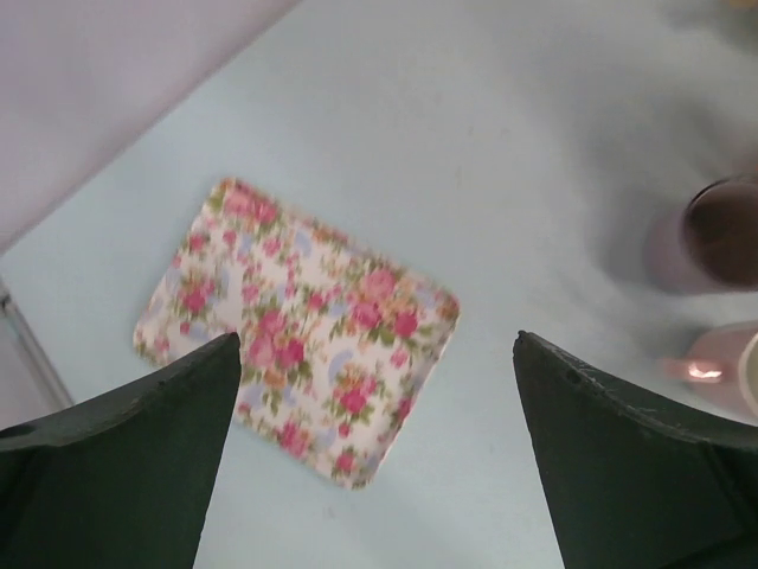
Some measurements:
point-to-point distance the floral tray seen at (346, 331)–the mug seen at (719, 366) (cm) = 31
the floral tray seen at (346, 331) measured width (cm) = 30
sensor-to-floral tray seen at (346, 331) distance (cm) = 47
